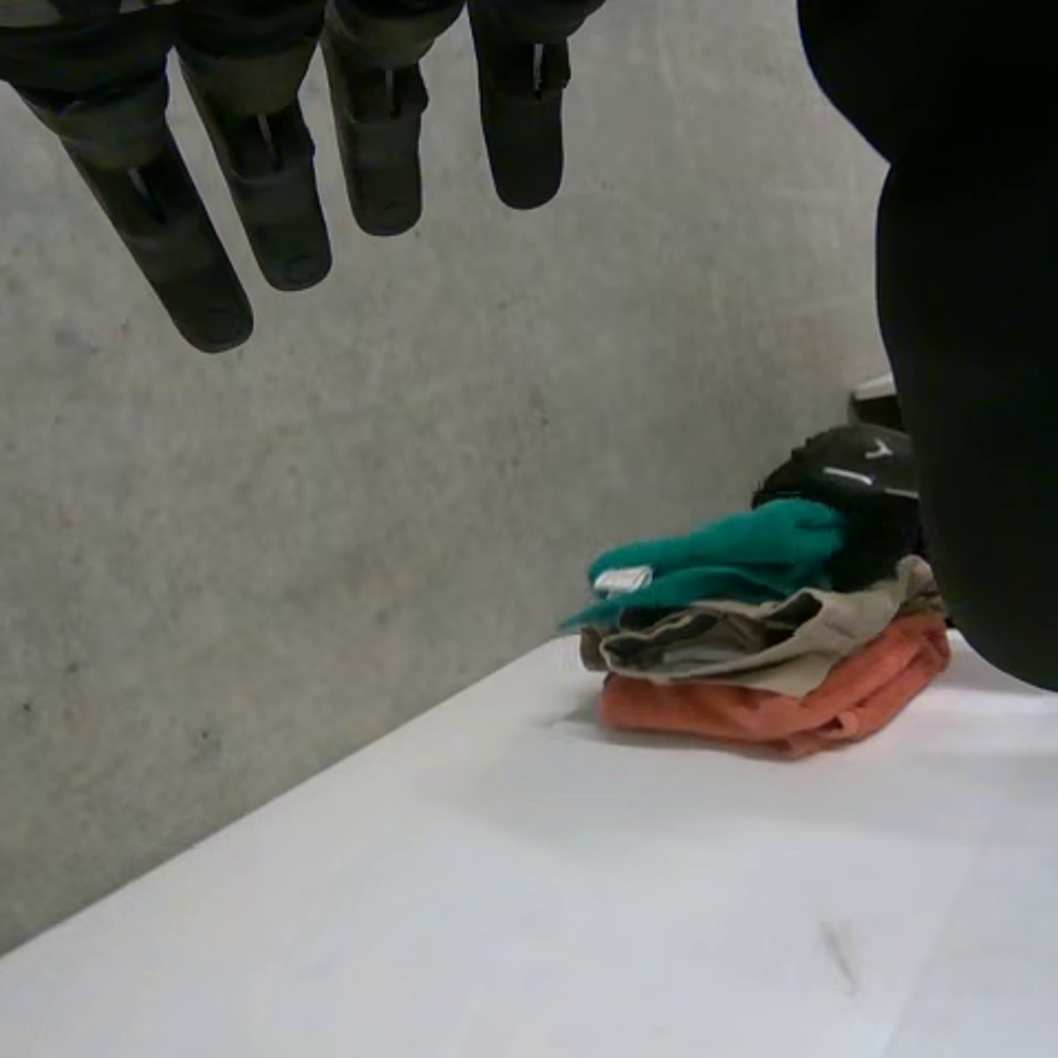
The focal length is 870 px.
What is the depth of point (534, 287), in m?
1.032
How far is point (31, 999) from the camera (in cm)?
51.5
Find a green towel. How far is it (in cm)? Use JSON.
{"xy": [757, 556], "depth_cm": 58.8}
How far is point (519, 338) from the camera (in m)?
1.006
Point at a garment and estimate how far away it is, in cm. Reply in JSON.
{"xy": [873, 684], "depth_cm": 58.0}
